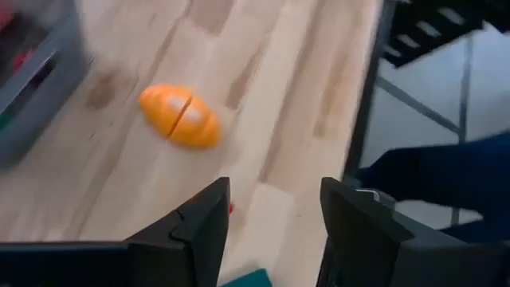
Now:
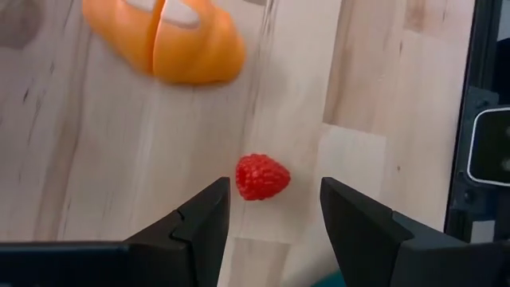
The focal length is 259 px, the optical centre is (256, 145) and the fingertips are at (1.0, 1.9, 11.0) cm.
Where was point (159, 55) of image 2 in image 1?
[178, 129]
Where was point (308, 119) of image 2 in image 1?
[249, 177]
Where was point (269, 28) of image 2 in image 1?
[236, 124]
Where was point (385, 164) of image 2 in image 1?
[290, 212]
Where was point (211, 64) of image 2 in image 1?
[203, 139]
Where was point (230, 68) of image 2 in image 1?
[212, 143]
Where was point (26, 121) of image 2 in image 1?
[87, 151]
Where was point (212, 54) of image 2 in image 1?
[205, 135]
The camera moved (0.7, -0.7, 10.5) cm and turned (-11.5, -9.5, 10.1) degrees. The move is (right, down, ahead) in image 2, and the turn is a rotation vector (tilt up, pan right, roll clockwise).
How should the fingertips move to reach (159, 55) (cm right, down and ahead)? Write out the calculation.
Match in image 1: (178, 129)
Lens distortion: small
With the camera's turn undone = (178, 129) rotated by (11.5, 9.5, -10.1) degrees = (215, 87)
Parallax in x = 215 - 159 = 56 px
Pixels from centre = 215 - 256 = -41 px
Depth = (focal length * move right - pixels from centre * move ahead) / parallax = (259 * 0.7 - (-41) * 10.5) / 56 = (181.3 - (-430.5)) / 56 = 611.8 / 56 = 10.9 cm
Right of the camera = (x - centre x) * depth / focal length = (159 - 256) * 10.9 / 259 = -4.1 cm
Down from the camera = (y - centre y) * depth / focal length = (55 - 145) * 10.9 / 259 = -3.8 cm
Offset = (right, down, depth) - fingertips = (-4.1, -3.8, 10.9) - (1.0, 1.9, 11.0) = (-5.1, -5.7, -0.1) cm
Would closing now pinch that exact spot? no
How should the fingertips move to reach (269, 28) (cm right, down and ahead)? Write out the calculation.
Match in image 1: (236, 124)
Lens distortion: small
With the camera's turn undone = (236, 124) rotated by (11.5, 9.5, -10.1) degrees = (271, 70)
Parallax in y = 70 - 28 = 42 px
Pixels from centre = 70 - 145 = -75 px
Depth = (focal length * move down - pixels from centre * move ahead) / parallax = (259 * (-0.7) - (-75) * 10.5) / 42 = (-181.3 - (-787.5)) / 42 = 606.2 / 42 = 14.4 cm
Right of the camera = (x - centre x) * depth / focal length = (269 - 256) * 14.4 / 259 = 0.7 cm
Down from the camera = (y - centre y) * depth / focal length = (28 - 145) * 14.4 / 259 = -6.5 cm
Offset = (right, down, depth) - fingertips = (0.7, -6.5, 14.4) - (1.0, 1.9, 11.0) = (-0.3, -8.4, 3.4) cm
Would closing now pinch that exact spot? no
